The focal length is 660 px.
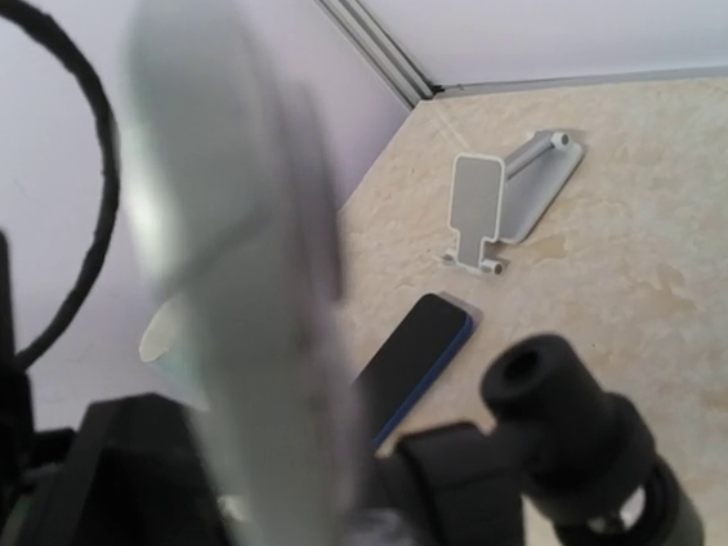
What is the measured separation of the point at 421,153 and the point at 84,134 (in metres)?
0.369

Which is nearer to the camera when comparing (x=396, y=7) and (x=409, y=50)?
(x=396, y=7)

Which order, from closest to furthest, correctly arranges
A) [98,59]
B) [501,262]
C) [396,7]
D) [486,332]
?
1. [486,332]
2. [501,262]
3. [98,59]
4. [396,7]

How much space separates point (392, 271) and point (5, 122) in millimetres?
415

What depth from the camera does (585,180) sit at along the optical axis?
527 mm

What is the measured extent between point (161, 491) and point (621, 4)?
1.829 ft

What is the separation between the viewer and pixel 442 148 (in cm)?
71.3

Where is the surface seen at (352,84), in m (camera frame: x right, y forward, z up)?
(-0.015, 0.828, 0.243)

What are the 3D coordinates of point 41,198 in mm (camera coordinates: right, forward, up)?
(-332, 635, 77)

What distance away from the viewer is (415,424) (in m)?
0.487

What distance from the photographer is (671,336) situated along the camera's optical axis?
386 millimetres

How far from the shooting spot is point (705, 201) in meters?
0.430

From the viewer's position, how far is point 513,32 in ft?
2.180

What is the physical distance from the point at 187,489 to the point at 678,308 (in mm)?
343

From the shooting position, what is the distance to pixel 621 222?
474 mm

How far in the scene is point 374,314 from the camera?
0.607m

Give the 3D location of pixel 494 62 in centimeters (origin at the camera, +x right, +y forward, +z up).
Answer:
(15.0, 73.1, 24.3)

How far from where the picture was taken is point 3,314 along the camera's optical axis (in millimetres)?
100

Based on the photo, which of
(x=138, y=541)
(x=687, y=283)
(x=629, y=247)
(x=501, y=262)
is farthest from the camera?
(x=501, y=262)

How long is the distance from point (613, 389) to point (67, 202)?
0.552 metres

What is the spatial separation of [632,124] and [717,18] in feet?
0.375

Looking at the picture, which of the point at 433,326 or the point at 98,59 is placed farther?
the point at 98,59
